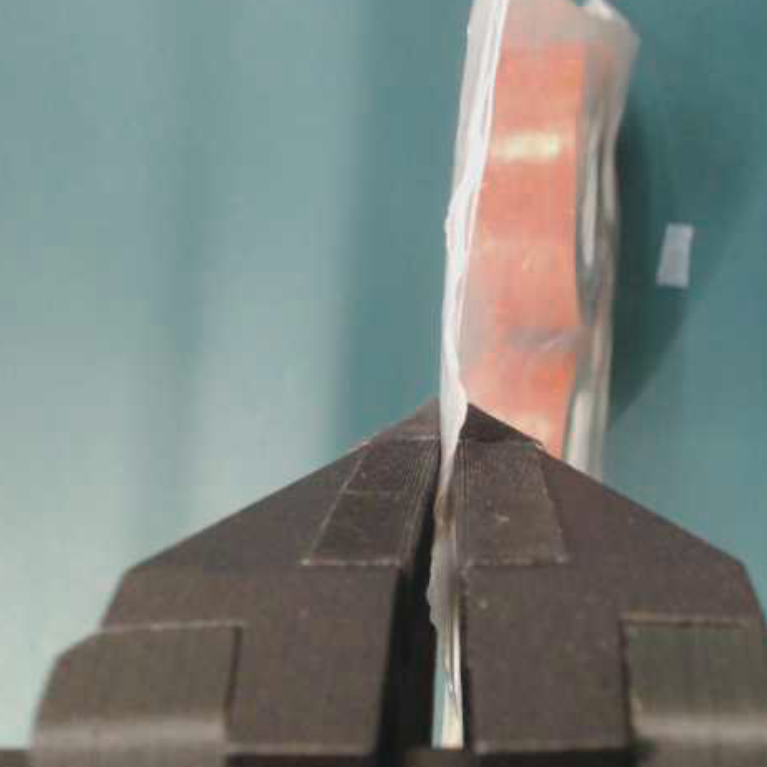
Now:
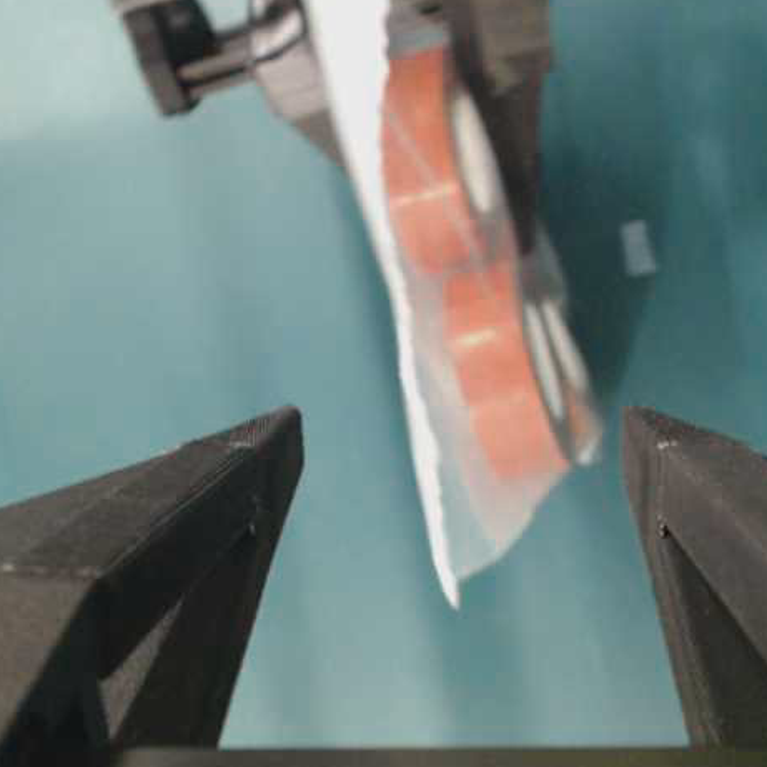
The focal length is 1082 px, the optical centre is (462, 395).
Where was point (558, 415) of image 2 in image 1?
moved
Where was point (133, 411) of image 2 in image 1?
[44, 255]
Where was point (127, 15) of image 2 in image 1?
out of view
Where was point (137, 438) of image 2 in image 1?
[42, 286]
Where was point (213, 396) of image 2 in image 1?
[145, 269]
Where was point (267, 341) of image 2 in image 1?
[225, 227]
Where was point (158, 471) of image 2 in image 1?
on the gripper
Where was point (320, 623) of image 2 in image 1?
hidden
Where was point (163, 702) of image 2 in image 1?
on the gripper
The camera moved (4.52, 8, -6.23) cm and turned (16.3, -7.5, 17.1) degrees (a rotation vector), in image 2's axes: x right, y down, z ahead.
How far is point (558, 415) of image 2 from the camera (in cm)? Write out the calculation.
Match in image 1: it moved, so can't triangulate
Depth ~ 30.3 cm
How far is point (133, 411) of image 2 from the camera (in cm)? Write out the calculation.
Match in image 1: (44, 255)
Lens distortion: small
Corrected for the turn = (44, 255) rotated by (-16.3, 7.5, -17.1) degrees = (216, 667)
Disparity in y = 667 - 411 = 256 px
Pixels from centre = 667 - 395 = 272 px
Depth = (focal length * move down - pixels from centre * move ahead) / disparity = (1082 * 8 - 272 * (-6.23)) / 256 = (8656 - (-1694.56)) / 256 = 10350.56 / 256 = 40.4 cm
